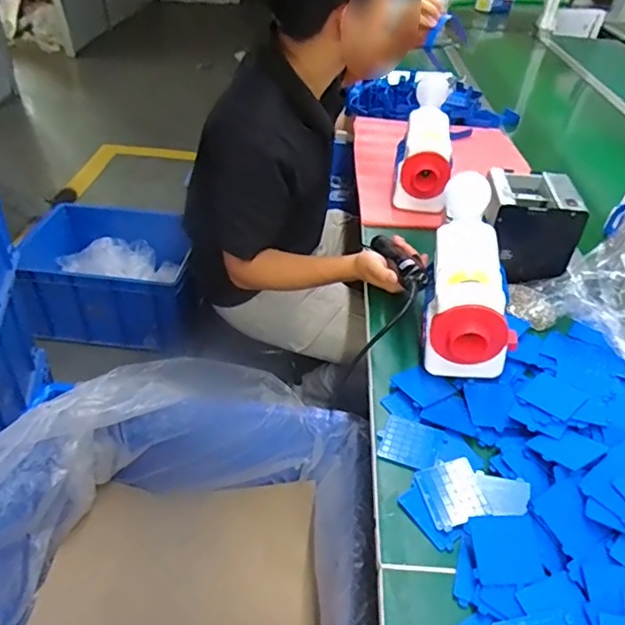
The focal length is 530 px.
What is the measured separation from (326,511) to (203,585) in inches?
9.95

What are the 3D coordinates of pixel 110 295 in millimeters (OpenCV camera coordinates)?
(-596, -49, 1559)

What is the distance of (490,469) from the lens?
22.28 inches

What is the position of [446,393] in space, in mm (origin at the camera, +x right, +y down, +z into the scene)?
(165, 100, 646)

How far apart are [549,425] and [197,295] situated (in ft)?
2.856

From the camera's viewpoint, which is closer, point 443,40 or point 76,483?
point 76,483

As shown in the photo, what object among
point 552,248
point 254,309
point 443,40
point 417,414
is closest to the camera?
point 417,414

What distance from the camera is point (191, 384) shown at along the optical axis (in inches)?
34.66

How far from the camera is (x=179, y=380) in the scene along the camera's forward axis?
871 mm

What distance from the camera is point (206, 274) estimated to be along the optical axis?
1190mm

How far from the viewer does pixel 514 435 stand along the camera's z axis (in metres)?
0.591

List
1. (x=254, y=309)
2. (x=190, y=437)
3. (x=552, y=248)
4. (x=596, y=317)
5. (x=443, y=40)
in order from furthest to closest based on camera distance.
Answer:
(x=443, y=40) > (x=254, y=309) > (x=190, y=437) > (x=552, y=248) > (x=596, y=317)

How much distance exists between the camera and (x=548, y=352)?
707mm

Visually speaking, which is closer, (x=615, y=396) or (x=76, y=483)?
(x=615, y=396)

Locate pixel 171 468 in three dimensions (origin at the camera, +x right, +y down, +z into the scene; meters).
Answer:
(-0.250, 0.275, 0.925)

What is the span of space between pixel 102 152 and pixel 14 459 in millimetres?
2054

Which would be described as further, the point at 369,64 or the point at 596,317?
the point at 369,64

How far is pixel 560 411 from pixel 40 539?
762 millimetres

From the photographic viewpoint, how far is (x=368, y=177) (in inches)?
43.24

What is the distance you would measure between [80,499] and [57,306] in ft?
2.823

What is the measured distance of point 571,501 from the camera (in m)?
0.521

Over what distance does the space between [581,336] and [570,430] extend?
208 mm

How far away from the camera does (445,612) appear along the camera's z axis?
462mm
